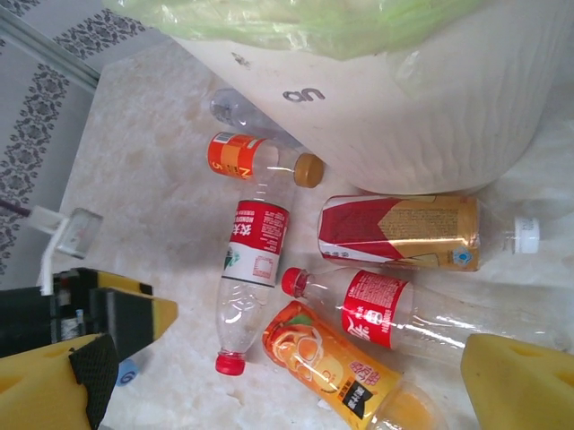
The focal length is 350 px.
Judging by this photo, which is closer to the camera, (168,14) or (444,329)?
(168,14)

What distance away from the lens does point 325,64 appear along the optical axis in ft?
0.506

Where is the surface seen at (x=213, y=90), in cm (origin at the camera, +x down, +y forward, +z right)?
(-21.9, 59.7, -12.4)

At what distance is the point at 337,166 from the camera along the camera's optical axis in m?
0.305

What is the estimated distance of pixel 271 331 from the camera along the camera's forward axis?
1.118ft

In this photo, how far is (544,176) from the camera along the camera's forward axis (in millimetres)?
319

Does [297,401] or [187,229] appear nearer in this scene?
[297,401]

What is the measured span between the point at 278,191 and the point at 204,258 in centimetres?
16.4

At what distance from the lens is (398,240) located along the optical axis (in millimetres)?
304

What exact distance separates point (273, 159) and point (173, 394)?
0.329 metres

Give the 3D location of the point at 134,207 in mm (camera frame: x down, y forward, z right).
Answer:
(-20, 614, -268)

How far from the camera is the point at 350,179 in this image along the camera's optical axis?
347 mm

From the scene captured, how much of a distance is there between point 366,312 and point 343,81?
203mm

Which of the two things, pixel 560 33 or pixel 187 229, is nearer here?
pixel 560 33

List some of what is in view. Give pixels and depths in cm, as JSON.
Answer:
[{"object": "red cap", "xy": [230, 364], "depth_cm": 37.6}, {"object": "orange juice bottle", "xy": [341, 367], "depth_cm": 30.2}, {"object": "red label", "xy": [386, 309], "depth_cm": 29.4}, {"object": "brown cap", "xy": [309, 170], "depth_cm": 40.5}, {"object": "bin", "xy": [430, 108], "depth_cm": 19.2}, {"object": "red-and-gold bottle", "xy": [403, 232], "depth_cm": 30.3}]

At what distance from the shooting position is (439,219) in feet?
0.958

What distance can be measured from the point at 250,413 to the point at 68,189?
623 mm

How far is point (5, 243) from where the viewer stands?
0.715 metres
